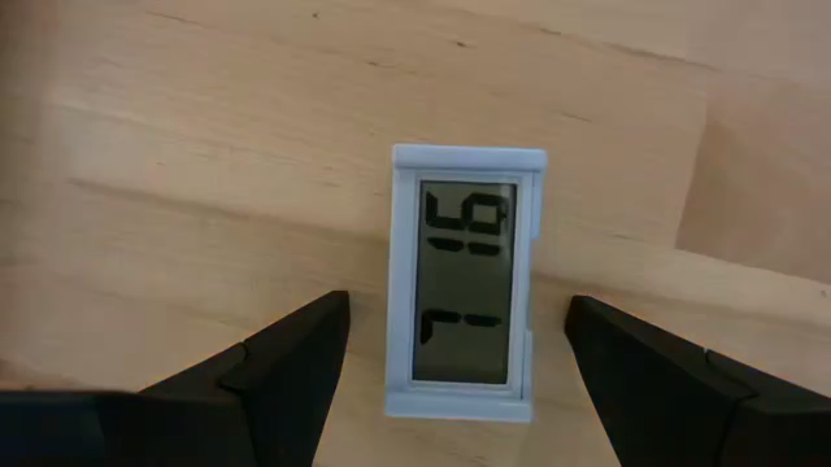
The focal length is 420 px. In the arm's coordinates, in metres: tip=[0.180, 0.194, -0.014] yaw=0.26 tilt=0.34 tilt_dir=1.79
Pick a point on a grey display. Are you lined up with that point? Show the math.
Grey display: pixel (469, 282)
Spot straight below the gripper: (458, 310)
Gap right in the image ≈ 0.001 m
Gap up in the image ≈ 0.009 m
Image right, in the arm's axes = (cos(yaw), sin(yaw)) = (cos(0.26), sin(0.26)) = (0.966, 0.257)
Image up, in the arm's axes = (-sin(yaw), cos(yaw)) = (-0.257, 0.966)
Move = gap right × image right + gap up × image up = 0.001 × (0.966, 0.257) + 0.009 × (-0.257, 0.966) = (-0.001, 0.009) m
Target = tip + move = (0.180, 0.194) + (-0.001, 0.009) = (0.179, 0.203) m
Distance to move = √((-0.001)² + 0.009²) = 0.009 m
Lined up (within 0.02 m)? 0.009 < 0.02, so yes
